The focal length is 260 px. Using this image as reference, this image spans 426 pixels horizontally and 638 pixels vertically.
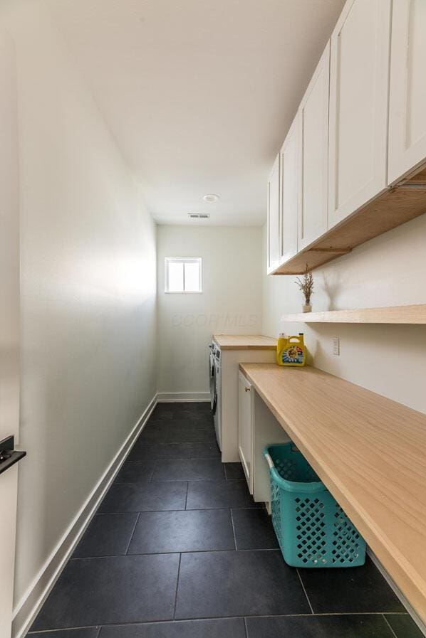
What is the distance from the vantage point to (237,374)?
7.53ft

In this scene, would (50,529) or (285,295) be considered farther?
(285,295)

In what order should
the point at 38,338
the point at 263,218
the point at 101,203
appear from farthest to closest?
the point at 263,218 > the point at 101,203 > the point at 38,338

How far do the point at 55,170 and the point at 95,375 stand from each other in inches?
46.6

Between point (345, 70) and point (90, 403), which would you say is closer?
point (345, 70)

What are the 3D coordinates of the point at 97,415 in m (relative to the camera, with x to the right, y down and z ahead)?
(-0.77, 0.65, 1.76)

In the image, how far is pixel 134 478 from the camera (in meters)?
2.05

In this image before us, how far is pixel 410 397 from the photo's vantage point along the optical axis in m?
1.12

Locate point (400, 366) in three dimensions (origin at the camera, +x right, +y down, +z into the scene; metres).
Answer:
(0.83, 0.21, 1.17)

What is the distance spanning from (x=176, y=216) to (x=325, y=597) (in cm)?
377

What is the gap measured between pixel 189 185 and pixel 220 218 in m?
1.01

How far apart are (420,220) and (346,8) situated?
0.86 metres

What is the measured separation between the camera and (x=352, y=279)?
1.56 meters

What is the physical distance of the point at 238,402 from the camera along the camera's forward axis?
2275 millimetres

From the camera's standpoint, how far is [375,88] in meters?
0.86

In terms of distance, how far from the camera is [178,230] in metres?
4.02

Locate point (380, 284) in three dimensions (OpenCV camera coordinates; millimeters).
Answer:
(825, -173, 1310)

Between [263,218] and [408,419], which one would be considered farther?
[263,218]

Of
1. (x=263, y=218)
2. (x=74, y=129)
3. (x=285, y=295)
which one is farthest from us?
(x=263, y=218)

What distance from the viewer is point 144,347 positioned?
10.5ft

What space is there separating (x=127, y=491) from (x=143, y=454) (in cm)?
50

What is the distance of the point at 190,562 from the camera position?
1.33 metres

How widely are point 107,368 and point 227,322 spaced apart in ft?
7.79
